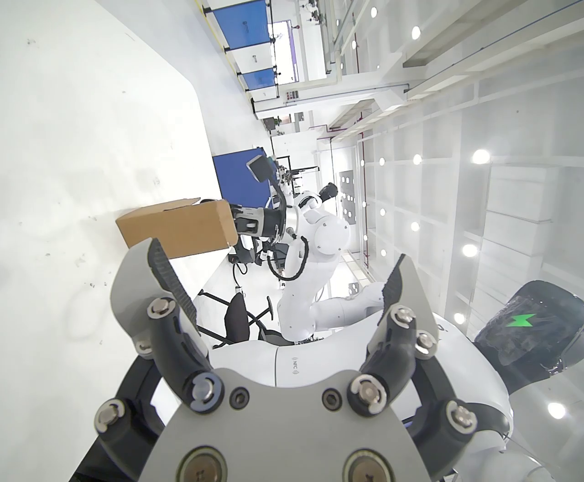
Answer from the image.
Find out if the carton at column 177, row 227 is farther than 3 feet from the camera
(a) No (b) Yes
(a) No
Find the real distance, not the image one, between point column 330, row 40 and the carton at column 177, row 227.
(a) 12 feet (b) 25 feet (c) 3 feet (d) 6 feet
(b) 25 feet
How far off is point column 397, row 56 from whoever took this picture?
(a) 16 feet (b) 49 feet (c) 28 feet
(a) 16 feet
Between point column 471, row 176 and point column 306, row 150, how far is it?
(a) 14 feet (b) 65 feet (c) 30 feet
(a) 14 feet
